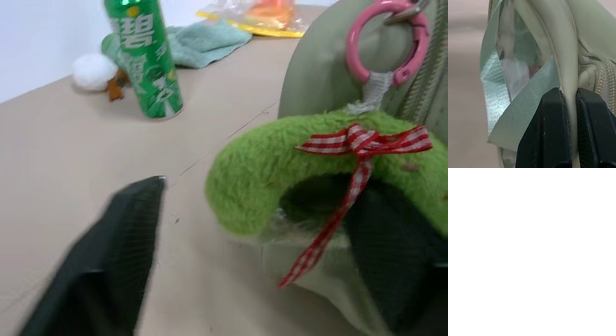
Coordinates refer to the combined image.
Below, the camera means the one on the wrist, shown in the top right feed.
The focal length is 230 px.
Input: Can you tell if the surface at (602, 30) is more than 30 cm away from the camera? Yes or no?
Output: no
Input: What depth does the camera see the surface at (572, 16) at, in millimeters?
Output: 119 mm
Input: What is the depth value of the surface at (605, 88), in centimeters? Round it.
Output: 10 cm
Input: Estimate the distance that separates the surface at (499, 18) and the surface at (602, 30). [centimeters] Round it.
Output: 10 cm
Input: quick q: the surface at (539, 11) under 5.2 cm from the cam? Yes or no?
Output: no
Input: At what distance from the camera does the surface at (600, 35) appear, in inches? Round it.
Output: 5 in
